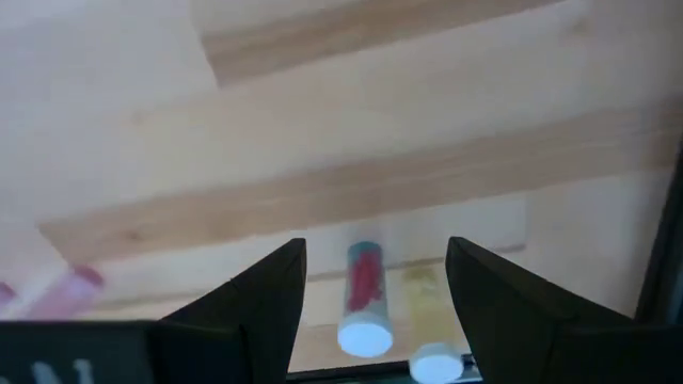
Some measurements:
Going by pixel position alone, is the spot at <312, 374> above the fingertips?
No.
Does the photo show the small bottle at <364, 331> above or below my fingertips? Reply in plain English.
In the photo, the small bottle at <364, 331> is below the fingertips.
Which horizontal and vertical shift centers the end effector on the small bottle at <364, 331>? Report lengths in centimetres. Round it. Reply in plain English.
0 centimeters left and 6 centimeters down, then it's aligned.
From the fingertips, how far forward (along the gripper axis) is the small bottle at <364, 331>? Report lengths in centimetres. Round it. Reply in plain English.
That'd be 3 centimeters.
